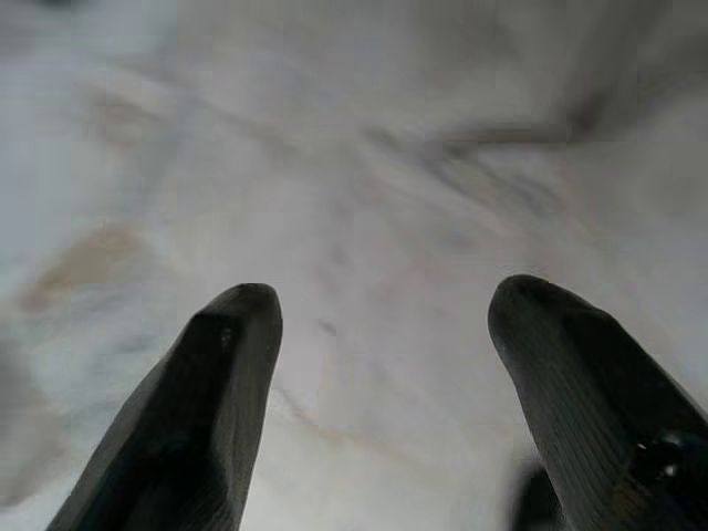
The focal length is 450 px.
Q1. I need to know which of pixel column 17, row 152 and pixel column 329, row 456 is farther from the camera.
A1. pixel column 17, row 152

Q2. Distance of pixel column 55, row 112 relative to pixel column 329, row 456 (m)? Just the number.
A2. 1.042

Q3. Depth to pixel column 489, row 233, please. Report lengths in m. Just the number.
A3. 0.803

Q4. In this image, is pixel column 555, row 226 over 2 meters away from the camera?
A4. No.

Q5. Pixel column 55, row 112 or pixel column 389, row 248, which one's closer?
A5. pixel column 389, row 248

